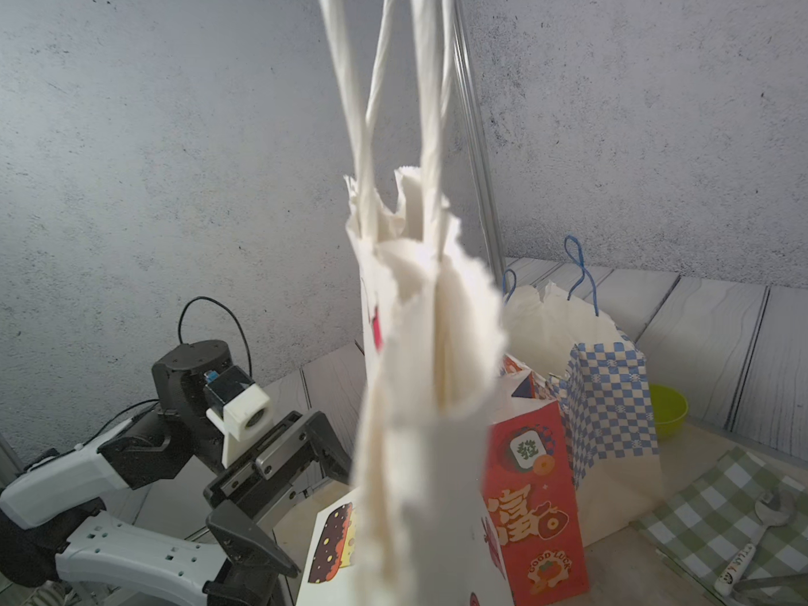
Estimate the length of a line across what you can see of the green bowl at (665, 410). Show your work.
True size: about 7.9 cm
Edge pixels: (667, 387), (674, 433)
Apparent size = sqrt((674 - 667)^2 + (433 - 387)^2) = 47 px
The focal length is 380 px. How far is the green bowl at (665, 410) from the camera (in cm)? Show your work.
Distance from the camera = focal length * true size / apparent size = 380 * 7.9 / 47 = 63.9 cm
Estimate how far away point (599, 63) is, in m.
0.623
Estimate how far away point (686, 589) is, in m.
0.453
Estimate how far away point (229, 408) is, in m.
0.328
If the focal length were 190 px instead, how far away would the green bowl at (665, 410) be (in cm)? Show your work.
Distance from the camera = focal length * true size / apparent size = 190 * 7.9 / 47 = 31.9 cm
